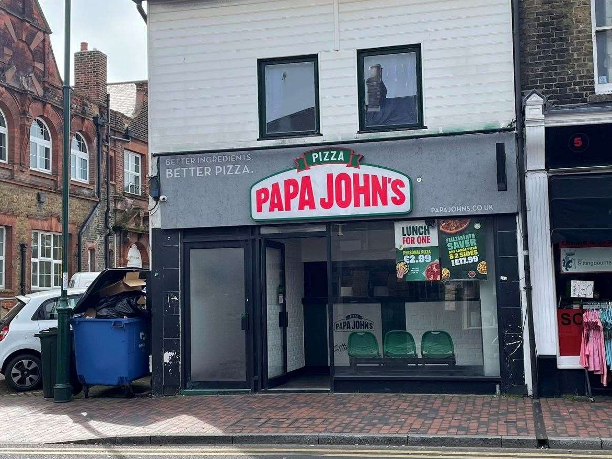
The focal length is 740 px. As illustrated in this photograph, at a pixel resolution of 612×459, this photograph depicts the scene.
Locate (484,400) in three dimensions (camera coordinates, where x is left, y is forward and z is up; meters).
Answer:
(-2.49, 10.24, -2.38)

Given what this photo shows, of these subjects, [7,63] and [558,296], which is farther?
[7,63]

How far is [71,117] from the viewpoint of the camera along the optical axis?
25.8 meters

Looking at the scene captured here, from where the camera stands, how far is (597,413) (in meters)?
9.12

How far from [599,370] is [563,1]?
17.6 feet

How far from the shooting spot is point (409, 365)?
11.1 m

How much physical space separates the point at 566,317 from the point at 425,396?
2320 mm

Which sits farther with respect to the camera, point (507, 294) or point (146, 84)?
point (146, 84)

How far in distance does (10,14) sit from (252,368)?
56.2ft

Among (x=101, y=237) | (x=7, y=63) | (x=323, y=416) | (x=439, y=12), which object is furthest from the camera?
(x=101, y=237)

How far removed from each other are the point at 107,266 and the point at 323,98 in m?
17.8

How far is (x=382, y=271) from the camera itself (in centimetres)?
1130

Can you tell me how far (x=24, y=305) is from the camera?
13520 millimetres

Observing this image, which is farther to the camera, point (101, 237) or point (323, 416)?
point (101, 237)

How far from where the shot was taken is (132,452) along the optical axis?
820 centimetres

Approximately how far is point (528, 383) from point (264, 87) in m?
6.06

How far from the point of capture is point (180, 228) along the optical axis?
39.0 feet

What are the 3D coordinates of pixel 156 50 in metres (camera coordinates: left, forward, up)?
(2.46, 12.24, 2.95)

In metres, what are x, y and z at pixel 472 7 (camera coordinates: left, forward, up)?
(-2.50, 10.98, 3.33)

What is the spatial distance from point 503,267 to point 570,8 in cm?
396

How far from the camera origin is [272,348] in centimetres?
1191

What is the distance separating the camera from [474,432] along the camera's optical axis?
8.23m

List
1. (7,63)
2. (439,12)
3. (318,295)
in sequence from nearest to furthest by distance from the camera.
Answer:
1. (439,12)
2. (318,295)
3. (7,63)
